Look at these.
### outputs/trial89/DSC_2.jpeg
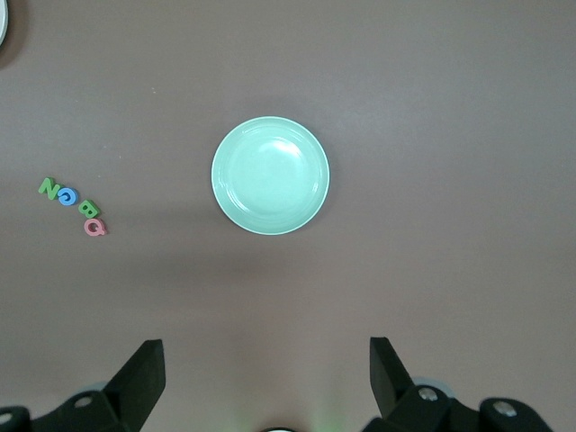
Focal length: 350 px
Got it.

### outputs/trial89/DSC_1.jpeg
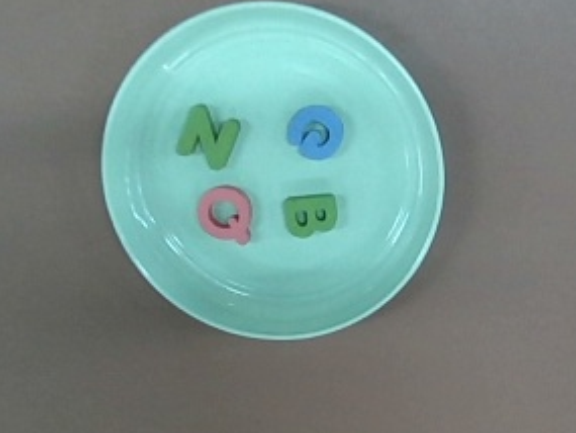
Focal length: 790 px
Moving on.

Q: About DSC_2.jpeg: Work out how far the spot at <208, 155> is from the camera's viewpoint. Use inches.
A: 23.8 inches
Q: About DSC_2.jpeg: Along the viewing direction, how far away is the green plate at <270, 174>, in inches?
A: 23.9 inches
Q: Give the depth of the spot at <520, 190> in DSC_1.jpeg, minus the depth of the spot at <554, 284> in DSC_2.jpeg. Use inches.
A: -6.4 inches
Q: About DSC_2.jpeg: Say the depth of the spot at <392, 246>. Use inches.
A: 24.7 inches
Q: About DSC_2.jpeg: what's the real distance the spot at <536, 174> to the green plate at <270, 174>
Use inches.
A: 18.3 inches
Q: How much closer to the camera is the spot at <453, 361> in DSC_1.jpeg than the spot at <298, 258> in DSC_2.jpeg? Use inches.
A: 5.2 inches
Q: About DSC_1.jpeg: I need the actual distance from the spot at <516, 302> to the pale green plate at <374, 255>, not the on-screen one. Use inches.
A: 3.8 inches
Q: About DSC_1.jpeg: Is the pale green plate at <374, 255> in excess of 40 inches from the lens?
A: no
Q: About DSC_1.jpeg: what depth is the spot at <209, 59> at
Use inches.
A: 18.7 inches
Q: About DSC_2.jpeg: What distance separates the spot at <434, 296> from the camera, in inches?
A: 25.3 inches
